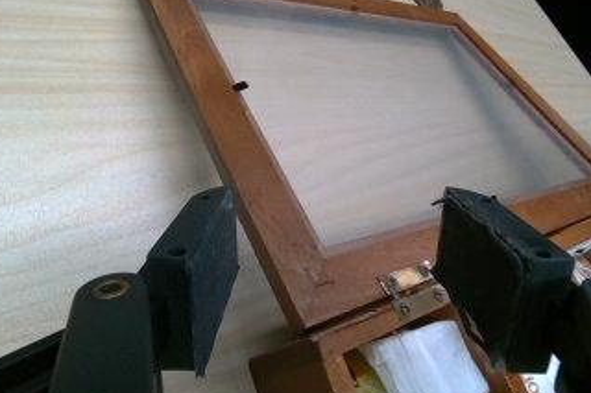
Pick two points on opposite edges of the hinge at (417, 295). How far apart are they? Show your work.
True span ≈ 1.6 cm
Edges: (403, 267), (425, 312)
Span in the image = √((425 - 403)² + (312 - 267)²) = 50 px
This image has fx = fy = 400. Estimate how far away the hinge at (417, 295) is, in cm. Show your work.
Distance = focal length · true span / span in the image = 400 · 1.6 / 50 = 12.8 cm
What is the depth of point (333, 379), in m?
0.102
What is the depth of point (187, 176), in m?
0.167
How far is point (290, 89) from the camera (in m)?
0.220
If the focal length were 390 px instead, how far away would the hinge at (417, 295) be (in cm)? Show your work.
Distance = focal length · true span / span in the image = 390 · 1.6 / 50 = 12.5 cm
